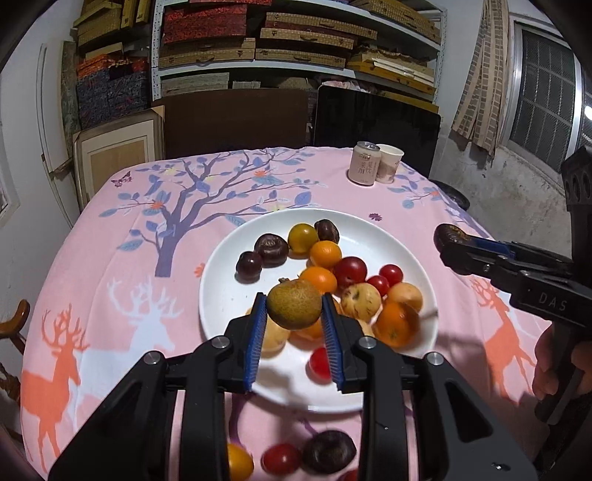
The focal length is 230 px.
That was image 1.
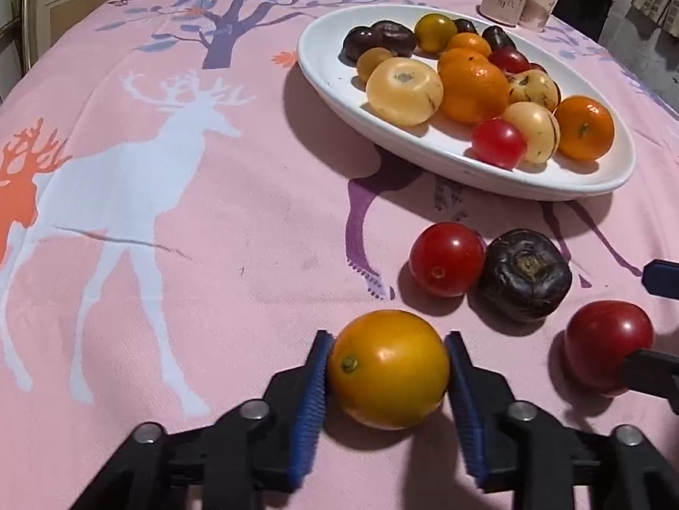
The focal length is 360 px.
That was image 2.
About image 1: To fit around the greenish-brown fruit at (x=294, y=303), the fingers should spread 2.8 cm.
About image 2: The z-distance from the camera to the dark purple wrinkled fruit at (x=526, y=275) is 13.9 cm.
